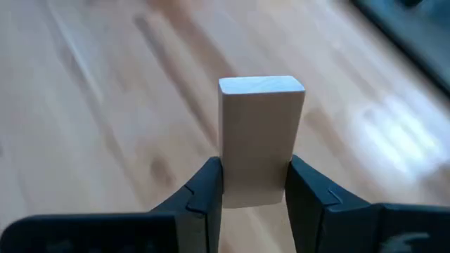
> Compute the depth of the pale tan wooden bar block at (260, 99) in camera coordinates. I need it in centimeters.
8.0 cm.
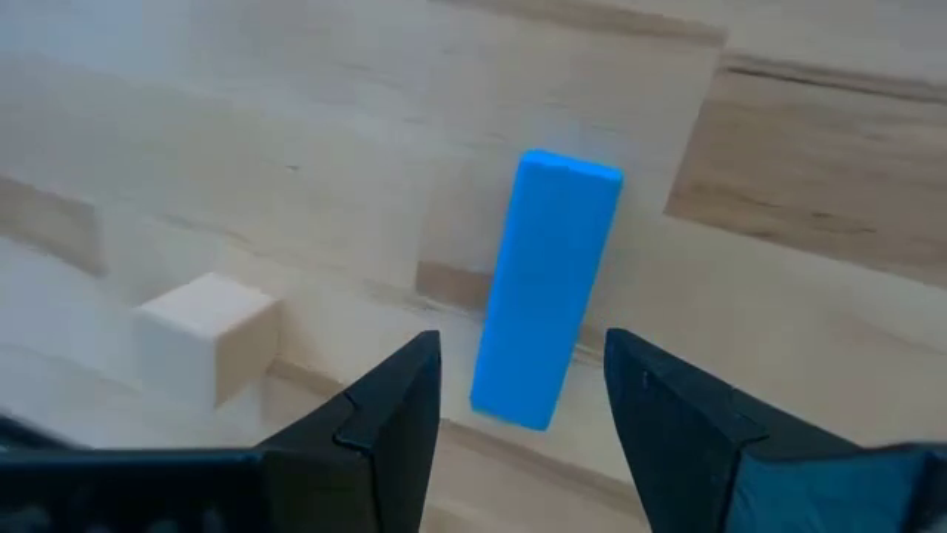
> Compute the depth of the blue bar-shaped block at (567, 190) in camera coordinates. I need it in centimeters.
11.3 cm.
